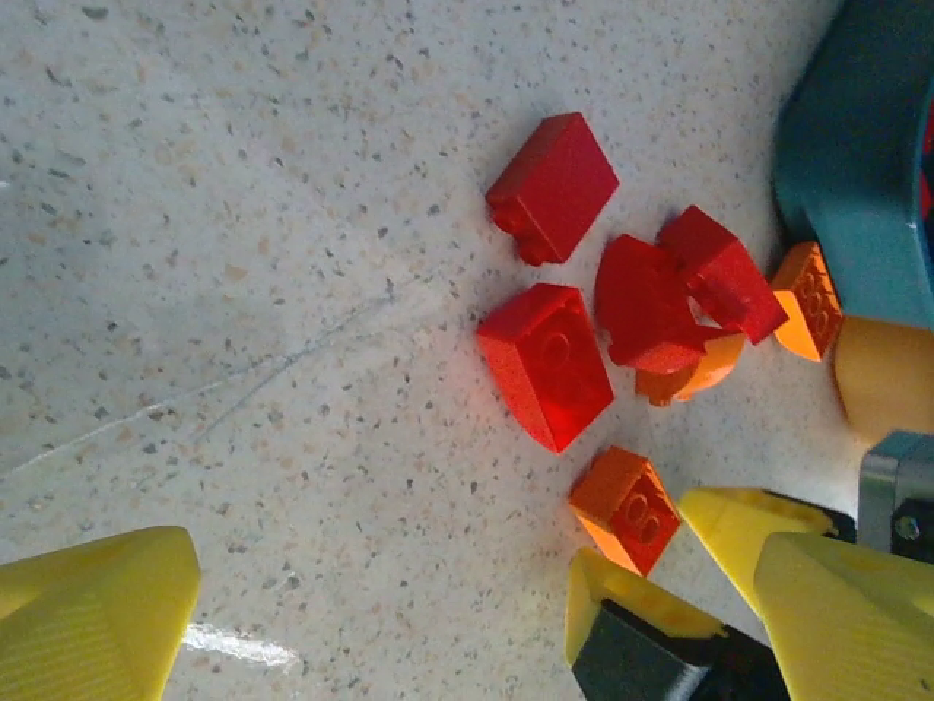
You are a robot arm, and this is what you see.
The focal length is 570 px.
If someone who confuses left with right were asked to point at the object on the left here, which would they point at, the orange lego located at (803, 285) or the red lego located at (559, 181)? the orange lego
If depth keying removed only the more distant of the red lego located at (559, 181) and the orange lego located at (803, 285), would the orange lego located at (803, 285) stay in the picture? no
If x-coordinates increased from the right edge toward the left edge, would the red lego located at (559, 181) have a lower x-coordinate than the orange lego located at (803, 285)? no
